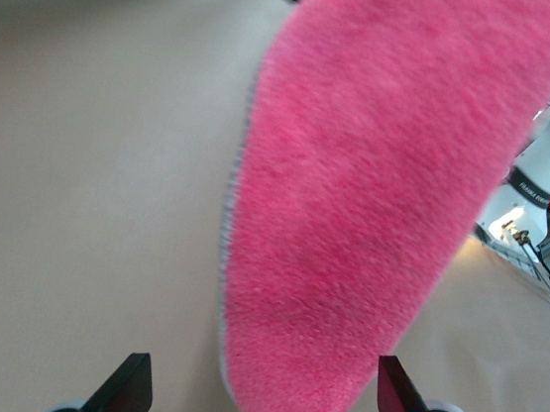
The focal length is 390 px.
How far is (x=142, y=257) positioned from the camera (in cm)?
38.3

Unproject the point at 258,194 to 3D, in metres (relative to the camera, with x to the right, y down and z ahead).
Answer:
(-0.006, -0.004, 0.133)

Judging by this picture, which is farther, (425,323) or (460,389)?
(425,323)

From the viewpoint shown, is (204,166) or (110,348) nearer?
(110,348)

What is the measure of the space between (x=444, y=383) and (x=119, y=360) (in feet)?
1.268

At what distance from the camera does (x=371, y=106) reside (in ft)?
0.392

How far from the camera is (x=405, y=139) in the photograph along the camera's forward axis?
4.68 inches

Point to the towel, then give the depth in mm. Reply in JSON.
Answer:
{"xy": [385, 204], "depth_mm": 126}

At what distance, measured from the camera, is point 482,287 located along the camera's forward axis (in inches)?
26.85

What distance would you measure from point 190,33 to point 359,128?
779 millimetres

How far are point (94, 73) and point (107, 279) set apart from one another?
33.6 centimetres

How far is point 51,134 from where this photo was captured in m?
0.435

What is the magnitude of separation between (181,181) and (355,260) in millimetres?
380

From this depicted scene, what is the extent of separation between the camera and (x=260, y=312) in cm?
14.8

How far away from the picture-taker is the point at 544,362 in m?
0.612

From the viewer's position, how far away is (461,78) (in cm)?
11.0

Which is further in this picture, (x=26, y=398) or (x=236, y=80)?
(x=236, y=80)

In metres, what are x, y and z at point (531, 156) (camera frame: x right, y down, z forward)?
(0.534, -0.102, 0.775)
